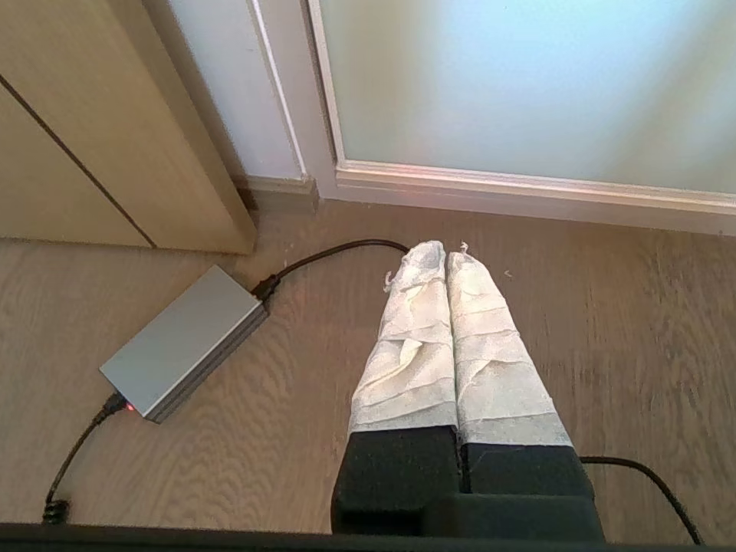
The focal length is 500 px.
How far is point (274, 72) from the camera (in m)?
0.606
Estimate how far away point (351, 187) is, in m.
0.841
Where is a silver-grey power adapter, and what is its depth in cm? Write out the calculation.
Pixel: (159, 366)
Endpoints: (126, 399), (243, 288)
Apparent size = sqrt((243 - 126)**2 + (399 - 288)**2) = 161 px
Physical size ~ 21.7 cm
Distance = focal length * physical size / apparent size = 500 * 21.7 / 161 = 67.4 cm
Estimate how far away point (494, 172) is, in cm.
80.0
